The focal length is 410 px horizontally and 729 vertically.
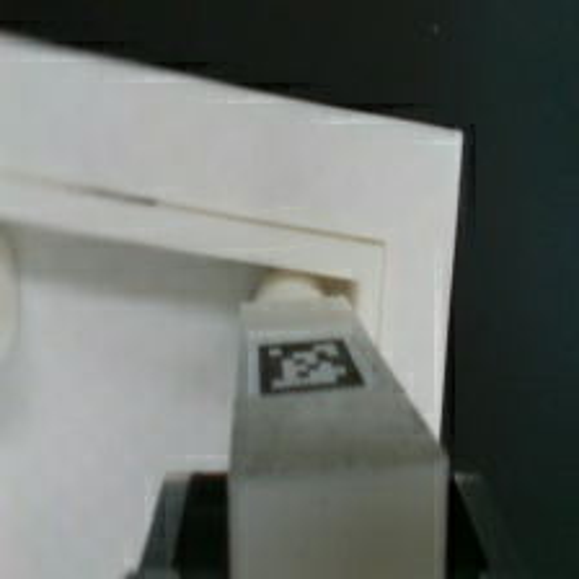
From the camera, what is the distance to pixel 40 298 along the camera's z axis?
0.480 feet

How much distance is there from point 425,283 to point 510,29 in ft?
0.216

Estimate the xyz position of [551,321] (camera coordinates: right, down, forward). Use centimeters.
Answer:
(9.6, 0.8, 15.3)

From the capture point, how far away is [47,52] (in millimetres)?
113

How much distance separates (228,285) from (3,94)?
73 millimetres

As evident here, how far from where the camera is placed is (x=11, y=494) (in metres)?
0.153

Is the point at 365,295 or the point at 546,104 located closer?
the point at 365,295

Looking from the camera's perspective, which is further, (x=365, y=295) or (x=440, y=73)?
(x=440, y=73)

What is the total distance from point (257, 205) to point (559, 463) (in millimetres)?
131

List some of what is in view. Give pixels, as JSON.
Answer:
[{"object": "white panel", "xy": [182, 259]}, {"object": "leg", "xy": [308, 414]}]

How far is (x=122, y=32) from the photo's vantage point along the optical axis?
14.1 centimetres

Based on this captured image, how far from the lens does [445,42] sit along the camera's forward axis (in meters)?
0.143

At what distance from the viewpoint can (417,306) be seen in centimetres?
12.2

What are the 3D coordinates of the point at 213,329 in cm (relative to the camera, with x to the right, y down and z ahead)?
(-2.9, 0.9, 14.8)

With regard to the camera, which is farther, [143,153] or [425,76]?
[425,76]

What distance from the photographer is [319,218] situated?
4.69 inches

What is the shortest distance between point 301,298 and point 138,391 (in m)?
0.066

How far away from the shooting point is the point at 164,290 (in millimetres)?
147
